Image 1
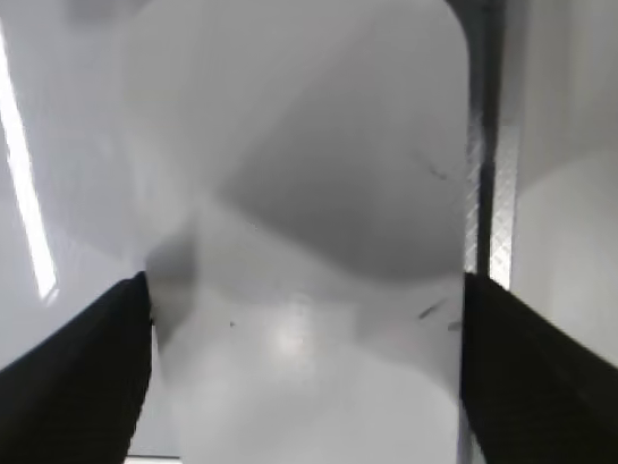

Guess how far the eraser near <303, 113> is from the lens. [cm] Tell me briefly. Its depth is about 10.5 cm.
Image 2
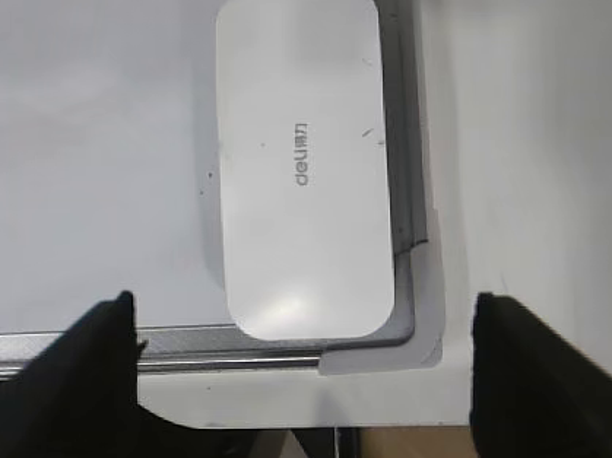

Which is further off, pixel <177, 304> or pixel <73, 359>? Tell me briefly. Farther: pixel <177, 304>
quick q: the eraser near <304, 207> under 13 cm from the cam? No.
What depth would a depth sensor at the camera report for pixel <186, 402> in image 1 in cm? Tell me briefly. Somewhere near 12.9 cm.
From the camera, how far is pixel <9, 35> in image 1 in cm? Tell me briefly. Roughly 13.6 cm from the viewpoint.
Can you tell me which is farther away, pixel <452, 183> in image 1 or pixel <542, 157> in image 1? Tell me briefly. It would be pixel <542, 157> in image 1.
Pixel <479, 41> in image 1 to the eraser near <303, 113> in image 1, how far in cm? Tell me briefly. Around 5.0 cm.
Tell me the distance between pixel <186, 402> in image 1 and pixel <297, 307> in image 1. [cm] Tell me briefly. I'd say 3.6 cm.
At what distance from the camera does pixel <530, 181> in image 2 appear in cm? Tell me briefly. I'd say 29.5 cm.
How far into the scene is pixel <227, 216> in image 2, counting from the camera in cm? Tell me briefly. Around 26.6 cm.
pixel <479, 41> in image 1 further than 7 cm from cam Yes.
